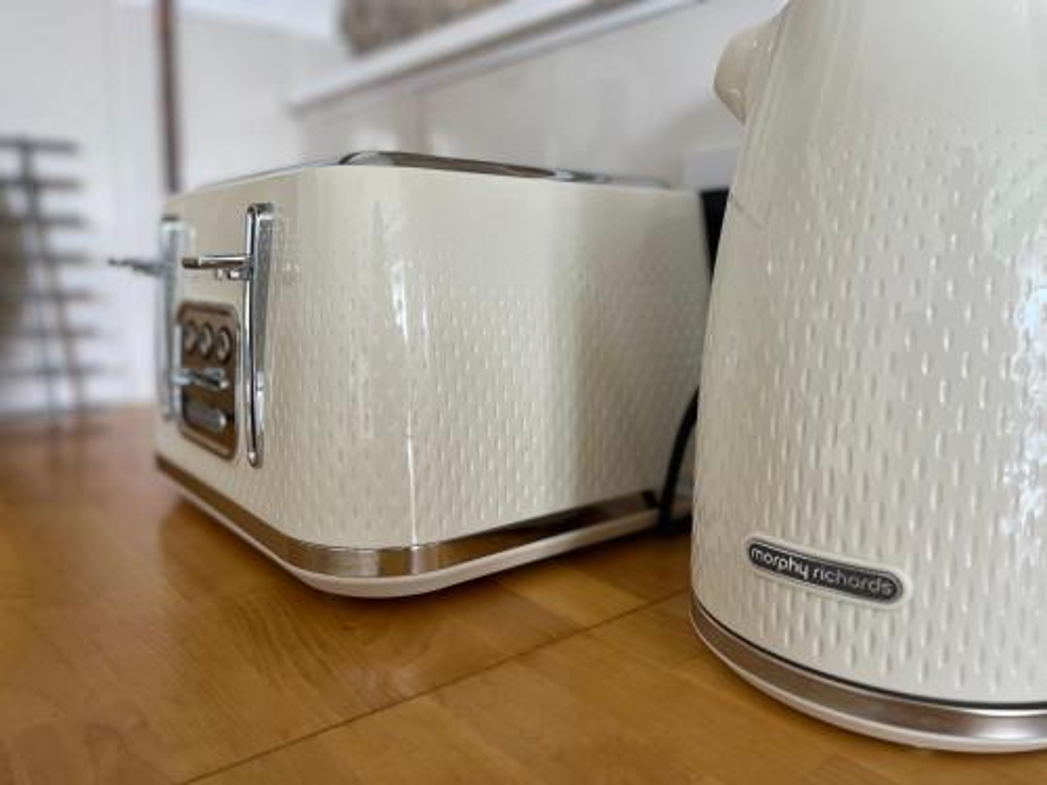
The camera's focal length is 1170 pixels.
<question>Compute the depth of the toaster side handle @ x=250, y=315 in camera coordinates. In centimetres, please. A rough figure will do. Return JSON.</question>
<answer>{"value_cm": 70}</answer>
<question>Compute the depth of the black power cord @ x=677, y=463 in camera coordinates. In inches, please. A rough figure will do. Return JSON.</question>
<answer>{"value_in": 31}</answer>
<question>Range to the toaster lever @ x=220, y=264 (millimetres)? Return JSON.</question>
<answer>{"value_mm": 698}</answer>
